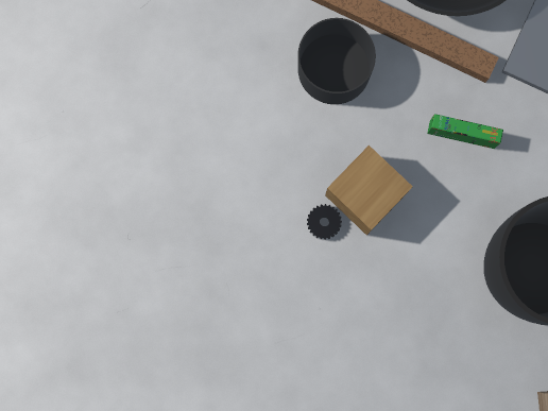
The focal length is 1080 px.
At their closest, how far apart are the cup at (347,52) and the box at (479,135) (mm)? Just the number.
62
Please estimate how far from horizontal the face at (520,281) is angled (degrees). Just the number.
0
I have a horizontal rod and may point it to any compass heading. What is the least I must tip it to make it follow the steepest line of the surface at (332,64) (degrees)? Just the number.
0
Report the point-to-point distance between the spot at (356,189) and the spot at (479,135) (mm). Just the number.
116
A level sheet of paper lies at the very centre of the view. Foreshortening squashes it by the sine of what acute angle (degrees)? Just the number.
83
